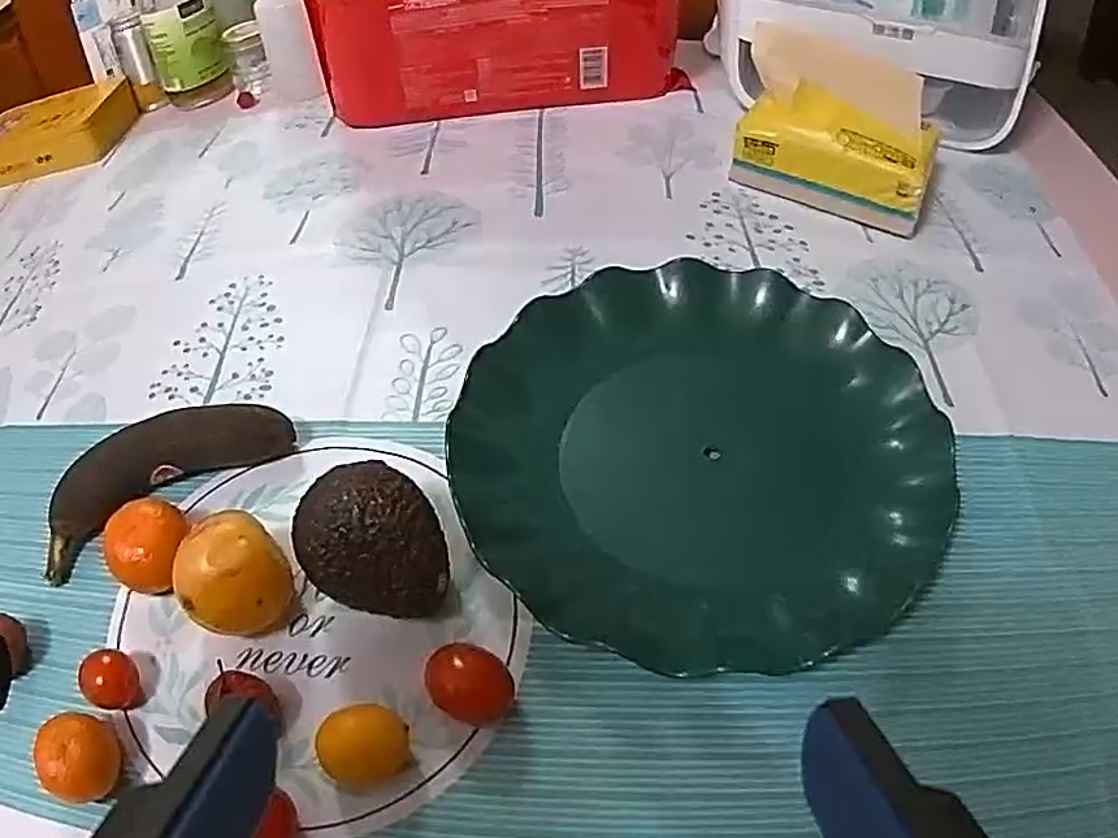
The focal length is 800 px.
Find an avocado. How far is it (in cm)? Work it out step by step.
Pixel: (365, 532)
Edge pixels: (293, 539), (445, 539)
Size in pixels = 445 - 293 = 152 px
True size: about 6.3 cm
Depth = focal length * true size / size in pixels = 800 * 6.3 / 152 = 33.2 cm
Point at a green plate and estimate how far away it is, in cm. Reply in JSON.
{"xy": [705, 473], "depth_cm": 36.6}
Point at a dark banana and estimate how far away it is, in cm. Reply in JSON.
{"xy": [156, 450], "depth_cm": 37.0}
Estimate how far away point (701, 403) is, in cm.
39.1
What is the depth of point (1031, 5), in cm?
42.8
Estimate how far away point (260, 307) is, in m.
0.469
